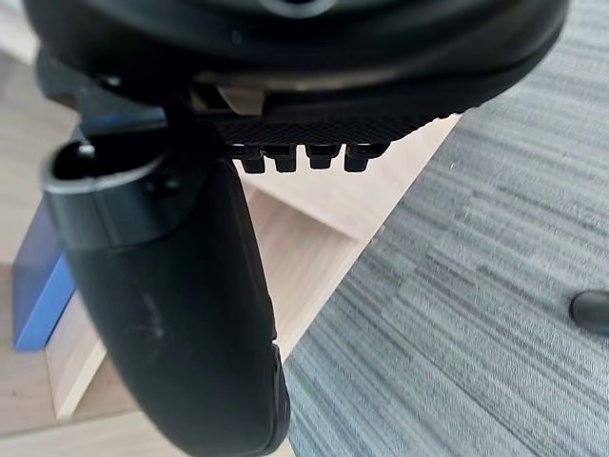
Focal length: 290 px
**Which has the lower depth value, the spot at <571, 279> or the spot at <347, 301>?**
spot at <571, 279>

**Between the spot at <230, 266> and the spot at <48, 327>, which is nearer the lens?**
spot at <230, 266>

**distance from camera to the spot at <515, 218>? (Unit: mm) Leave out the unit.**
524

**Verify: the spot at <27, 51> has smaller depth from the camera than the spot at <569, 60>. Write 1 for yes and 0 for no.**
1

